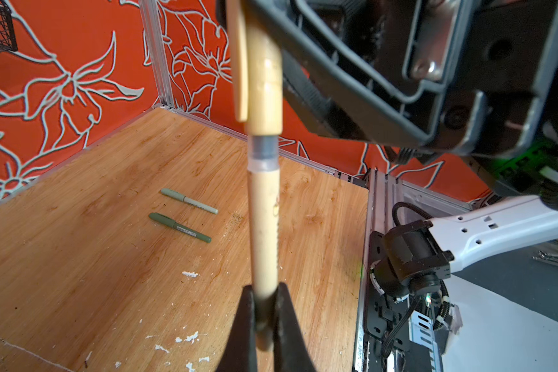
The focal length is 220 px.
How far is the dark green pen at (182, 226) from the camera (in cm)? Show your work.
True size: about 14.3 cm
Opposite edges: (149, 213), (211, 239)
Size in pixels = sqrt((211 - 149)^2 + (239 - 213)^2) = 67 px
Depth = focal length * true size / size in pixels = 220 * 14.3 / 67 = 47.0 cm
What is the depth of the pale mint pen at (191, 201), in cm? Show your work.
True size: about 14.4 cm
Opposite edges: (161, 189), (217, 211)
Size in pixels = sqrt((217 - 161)^2 + (211 - 189)^2) = 60 px
Depth = focal length * true size / size in pixels = 220 * 14.4 / 60 = 52.8 cm
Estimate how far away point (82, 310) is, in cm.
33.5
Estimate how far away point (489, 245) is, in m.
0.292
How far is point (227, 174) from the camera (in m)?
0.565
